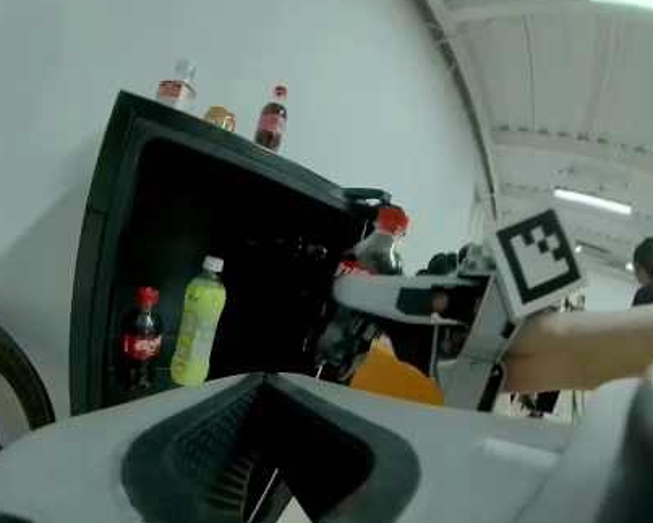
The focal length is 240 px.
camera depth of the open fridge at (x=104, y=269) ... 159 millimeters.
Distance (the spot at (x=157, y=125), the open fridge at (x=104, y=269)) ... 142 millimeters.
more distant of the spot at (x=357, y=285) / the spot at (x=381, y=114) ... The spot at (x=381, y=114).
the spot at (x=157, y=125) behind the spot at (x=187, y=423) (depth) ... 105 millimeters.
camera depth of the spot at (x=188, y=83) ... 312 millimeters.
